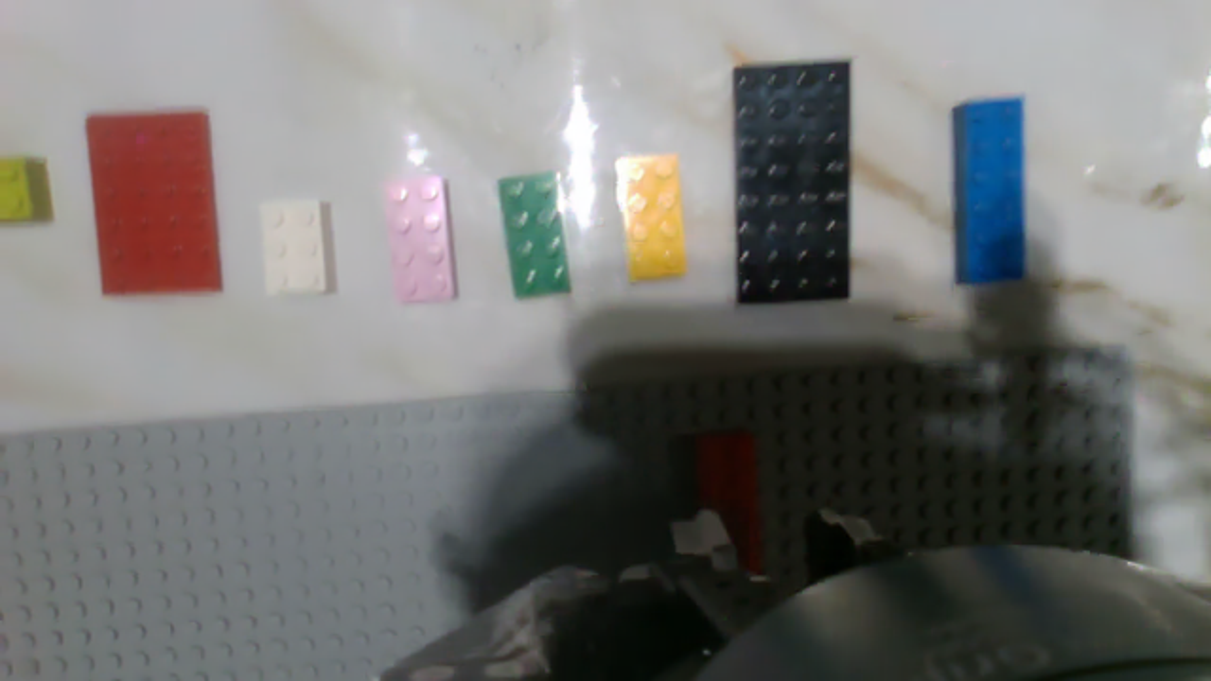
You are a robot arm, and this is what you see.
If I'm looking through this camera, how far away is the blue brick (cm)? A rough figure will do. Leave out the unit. 23
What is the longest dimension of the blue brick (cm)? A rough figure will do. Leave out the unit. 5
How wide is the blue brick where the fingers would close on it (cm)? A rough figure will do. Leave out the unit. 2
